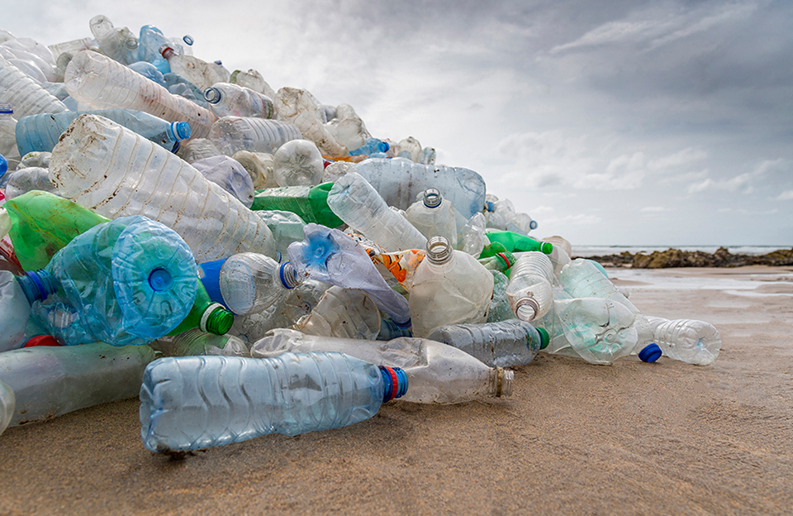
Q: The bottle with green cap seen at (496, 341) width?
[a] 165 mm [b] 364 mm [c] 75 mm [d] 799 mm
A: c
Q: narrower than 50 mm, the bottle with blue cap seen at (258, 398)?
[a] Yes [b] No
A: b
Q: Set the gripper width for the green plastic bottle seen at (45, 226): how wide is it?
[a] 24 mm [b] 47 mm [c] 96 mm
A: c
